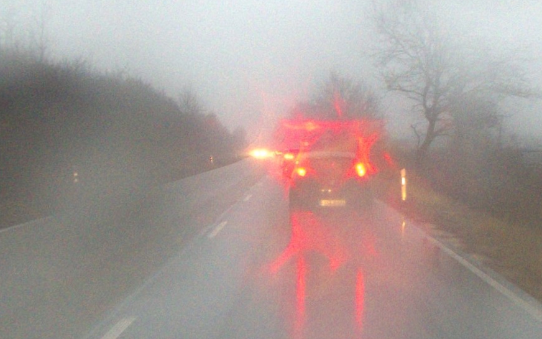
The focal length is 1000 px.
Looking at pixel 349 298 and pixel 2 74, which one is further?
pixel 2 74

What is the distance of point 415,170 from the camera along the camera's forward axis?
28.9 meters

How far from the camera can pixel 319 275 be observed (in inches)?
731

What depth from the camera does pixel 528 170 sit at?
93.0 ft

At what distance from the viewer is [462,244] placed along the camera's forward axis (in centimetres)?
1627

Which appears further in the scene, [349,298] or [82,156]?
[82,156]

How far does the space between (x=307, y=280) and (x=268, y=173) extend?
95.0 feet

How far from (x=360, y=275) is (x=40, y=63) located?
2430cm

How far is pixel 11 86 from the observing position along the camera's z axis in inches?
1461

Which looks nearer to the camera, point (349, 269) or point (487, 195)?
point (349, 269)

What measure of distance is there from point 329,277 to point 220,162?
60.8 meters

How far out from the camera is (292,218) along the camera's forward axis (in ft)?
61.3

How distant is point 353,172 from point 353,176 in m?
0.08

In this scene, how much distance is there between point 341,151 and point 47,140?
2479cm

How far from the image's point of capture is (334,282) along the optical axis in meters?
18.6

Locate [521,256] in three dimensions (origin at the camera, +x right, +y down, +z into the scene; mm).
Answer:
(3514, 1162, 13898)

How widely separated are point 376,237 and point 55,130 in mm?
26560

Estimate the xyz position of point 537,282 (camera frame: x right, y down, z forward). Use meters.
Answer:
(3.18, 1.29, 11.84)

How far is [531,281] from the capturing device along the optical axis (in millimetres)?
11735

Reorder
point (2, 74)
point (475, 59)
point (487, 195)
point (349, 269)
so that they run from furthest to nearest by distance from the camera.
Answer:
point (475, 59), point (2, 74), point (487, 195), point (349, 269)

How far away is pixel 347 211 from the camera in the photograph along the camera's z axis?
1859cm

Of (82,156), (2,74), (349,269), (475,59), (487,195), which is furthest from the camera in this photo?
(475,59)

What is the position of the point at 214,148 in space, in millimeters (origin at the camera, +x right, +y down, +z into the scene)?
(-4419, -1570, 78980)
